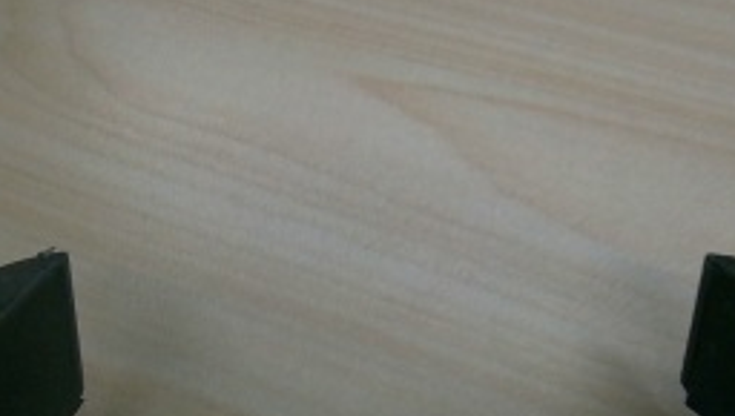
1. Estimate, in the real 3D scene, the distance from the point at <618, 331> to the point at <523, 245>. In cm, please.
around 2.1 cm
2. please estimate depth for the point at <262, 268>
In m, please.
around 0.108 m
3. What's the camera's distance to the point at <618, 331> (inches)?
around 4.2 in
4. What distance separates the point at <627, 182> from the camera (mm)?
around 119 mm
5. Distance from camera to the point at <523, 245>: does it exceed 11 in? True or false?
false
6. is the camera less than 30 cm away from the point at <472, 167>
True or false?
true
